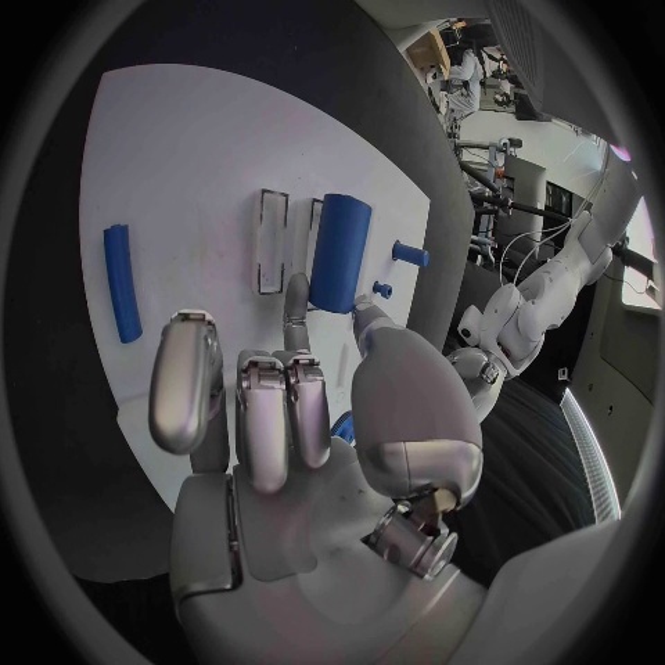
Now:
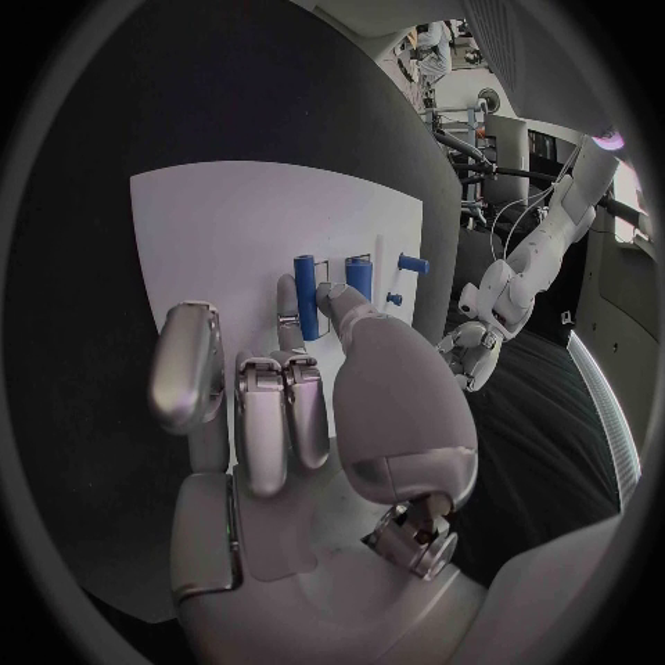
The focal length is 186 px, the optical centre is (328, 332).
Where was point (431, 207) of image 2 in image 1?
[439, 213]
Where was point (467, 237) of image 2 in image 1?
[474, 272]
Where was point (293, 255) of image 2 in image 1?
[245, 182]
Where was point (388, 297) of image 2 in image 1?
[375, 287]
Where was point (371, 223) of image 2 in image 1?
[362, 188]
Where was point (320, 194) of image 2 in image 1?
[295, 127]
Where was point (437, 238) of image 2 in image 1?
[442, 252]
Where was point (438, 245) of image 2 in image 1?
[443, 260]
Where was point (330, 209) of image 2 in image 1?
[306, 148]
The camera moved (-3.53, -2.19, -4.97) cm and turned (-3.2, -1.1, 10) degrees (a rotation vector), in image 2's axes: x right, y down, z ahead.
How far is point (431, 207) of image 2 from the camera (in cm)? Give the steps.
Same point in image 1: (439, 213)
Lens distortion: too large to triangulate
Depth ≈ 33.8 cm
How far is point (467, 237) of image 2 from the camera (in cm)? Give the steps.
Same point in image 1: (474, 272)
Lens distortion: too large to triangulate
Depth ≈ 108.4 cm
